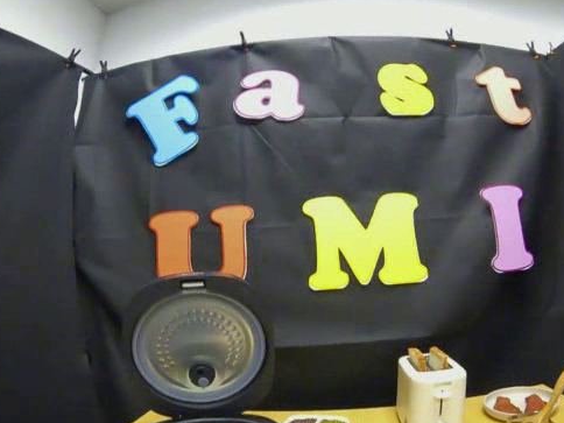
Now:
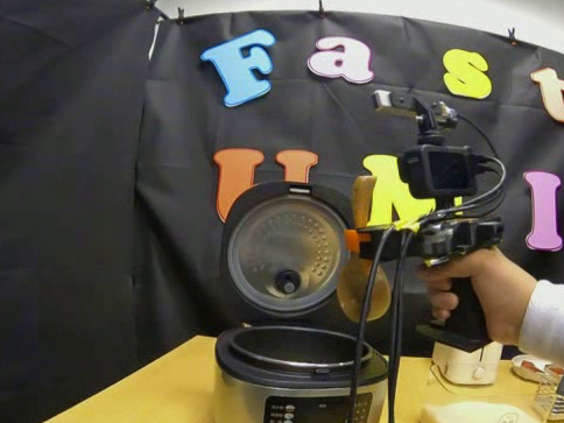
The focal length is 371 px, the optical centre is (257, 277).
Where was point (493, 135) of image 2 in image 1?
[441, 153]
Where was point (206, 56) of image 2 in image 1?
[131, 112]
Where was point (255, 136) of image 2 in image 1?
[189, 195]
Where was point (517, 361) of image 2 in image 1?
[491, 399]
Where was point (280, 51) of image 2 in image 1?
[204, 97]
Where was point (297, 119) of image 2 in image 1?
[229, 170]
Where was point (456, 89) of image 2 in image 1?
[395, 108]
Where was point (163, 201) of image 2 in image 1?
[105, 275]
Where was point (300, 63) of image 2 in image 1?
[226, 107]
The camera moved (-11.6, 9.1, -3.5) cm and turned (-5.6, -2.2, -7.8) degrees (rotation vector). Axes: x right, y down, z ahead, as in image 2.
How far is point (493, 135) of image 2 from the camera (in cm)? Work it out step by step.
In image 1: (441, 153)
Lens distortion: too large to triangulate
Depth by eye ≈ 93.9 cm
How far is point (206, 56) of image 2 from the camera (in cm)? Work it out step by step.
In image 1: (131, 112)
Lens distortion: too large to triangulate
Depth by eye ≈ 113.8 cm
